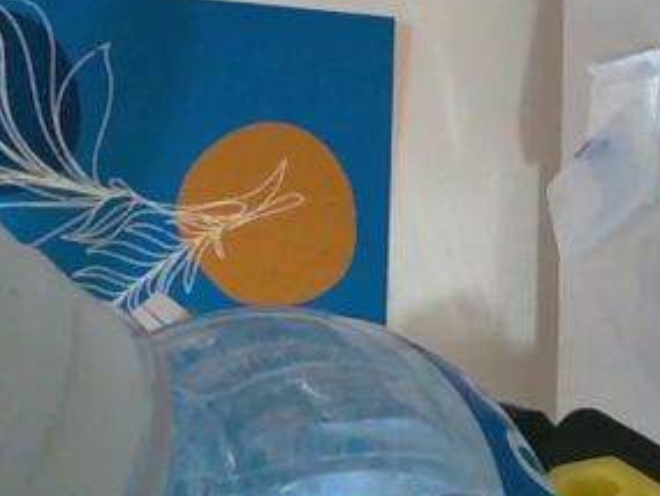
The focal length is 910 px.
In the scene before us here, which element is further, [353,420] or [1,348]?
[353,420]

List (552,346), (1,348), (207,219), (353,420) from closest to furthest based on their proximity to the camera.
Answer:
1. (1,348)
2. (353,420)
3. (207,219)
4. (552,346)

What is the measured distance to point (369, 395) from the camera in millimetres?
76

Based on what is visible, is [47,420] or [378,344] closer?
[47,420]

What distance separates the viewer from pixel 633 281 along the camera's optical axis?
67.2 cm

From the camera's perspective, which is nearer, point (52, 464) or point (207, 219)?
point (52, 464)

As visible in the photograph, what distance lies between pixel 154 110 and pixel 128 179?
0.211 feet

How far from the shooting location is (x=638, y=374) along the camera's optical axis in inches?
25.90

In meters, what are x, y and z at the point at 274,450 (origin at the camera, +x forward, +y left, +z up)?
(0.069, 0.004, -0.015)

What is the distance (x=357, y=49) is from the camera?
32.64 inches

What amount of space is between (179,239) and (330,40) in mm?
226

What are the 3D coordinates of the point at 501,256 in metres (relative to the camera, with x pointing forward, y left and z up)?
(0.850, -0.156, -0.008)

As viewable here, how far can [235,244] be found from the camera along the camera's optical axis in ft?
2.577

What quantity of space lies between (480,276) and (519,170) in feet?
0.354

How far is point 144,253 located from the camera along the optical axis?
76.6 cm

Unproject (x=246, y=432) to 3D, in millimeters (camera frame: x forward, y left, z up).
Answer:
(70, 7, -14)

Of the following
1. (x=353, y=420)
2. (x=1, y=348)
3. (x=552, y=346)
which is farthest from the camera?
(x=552, y=346)

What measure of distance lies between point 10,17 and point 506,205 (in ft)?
1.542

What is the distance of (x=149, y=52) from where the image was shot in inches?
30.76

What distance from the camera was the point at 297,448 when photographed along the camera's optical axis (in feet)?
0.229

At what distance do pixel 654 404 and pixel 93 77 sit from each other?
511mm

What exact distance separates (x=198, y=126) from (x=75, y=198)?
122mm

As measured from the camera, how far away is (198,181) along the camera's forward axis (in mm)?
783
